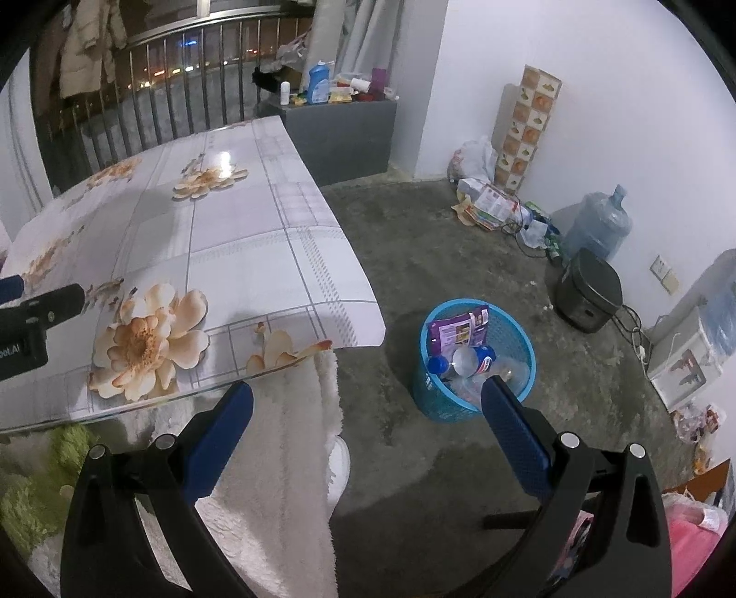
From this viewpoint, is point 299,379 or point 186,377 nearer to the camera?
point 186,377

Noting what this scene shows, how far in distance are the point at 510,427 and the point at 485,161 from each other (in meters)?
1.543

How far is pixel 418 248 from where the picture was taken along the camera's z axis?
101.7cm

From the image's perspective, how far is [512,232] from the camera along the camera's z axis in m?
1.128

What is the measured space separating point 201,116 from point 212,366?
2.509 metres

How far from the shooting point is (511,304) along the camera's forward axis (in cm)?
88.9

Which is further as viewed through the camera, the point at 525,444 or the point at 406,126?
the point at 406,126

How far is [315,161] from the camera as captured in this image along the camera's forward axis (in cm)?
111.3

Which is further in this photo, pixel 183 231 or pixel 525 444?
pixel 183 231

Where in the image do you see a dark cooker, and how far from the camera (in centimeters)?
[588, 290], 72.0 centimeters

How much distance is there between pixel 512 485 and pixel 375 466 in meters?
0.352

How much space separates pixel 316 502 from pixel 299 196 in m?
0.308

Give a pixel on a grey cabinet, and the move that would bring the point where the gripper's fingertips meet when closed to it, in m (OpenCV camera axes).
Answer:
(343, 133), offset (-0.095, -0.779, 0.939)

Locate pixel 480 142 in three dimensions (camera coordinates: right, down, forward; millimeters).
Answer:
(601, -843, 1219)

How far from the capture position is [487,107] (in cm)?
115.5

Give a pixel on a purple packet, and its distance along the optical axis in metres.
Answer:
[458,327], 0.529 metres

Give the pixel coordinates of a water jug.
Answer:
(598, 225)

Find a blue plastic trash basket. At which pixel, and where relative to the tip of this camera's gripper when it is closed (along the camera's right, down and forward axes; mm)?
(522, 336), offset (334, 31, 405)

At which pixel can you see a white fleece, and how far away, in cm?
[276, 460], 17.8 cm

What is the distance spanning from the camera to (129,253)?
0.737ft

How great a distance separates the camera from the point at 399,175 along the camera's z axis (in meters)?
1.394

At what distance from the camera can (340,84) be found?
1.017m

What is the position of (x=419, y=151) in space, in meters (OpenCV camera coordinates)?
(0.272, -0.760, 1.248)
